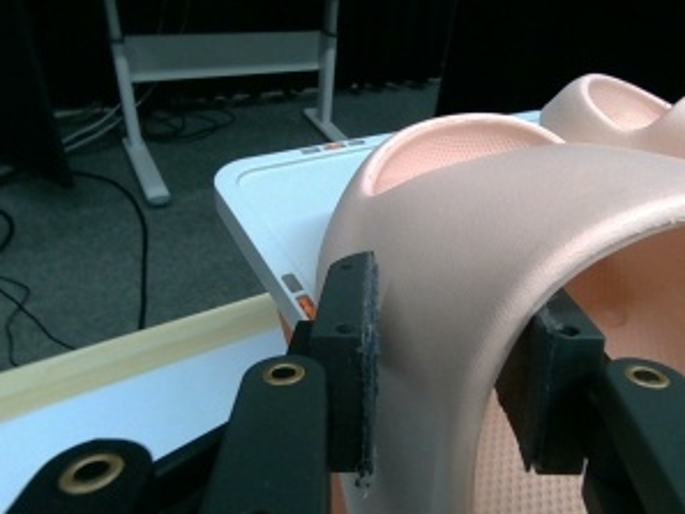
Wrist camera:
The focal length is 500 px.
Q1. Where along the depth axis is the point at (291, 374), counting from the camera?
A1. 7.3 cm.

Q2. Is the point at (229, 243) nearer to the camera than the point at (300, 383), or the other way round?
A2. The point at (300, 383).

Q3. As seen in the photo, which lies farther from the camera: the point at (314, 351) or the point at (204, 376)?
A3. The point at (204, 376).

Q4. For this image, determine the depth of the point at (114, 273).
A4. 140.7 cm.

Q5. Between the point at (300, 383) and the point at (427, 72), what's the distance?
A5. 282.1 cm.

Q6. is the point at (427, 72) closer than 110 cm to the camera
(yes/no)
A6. No.

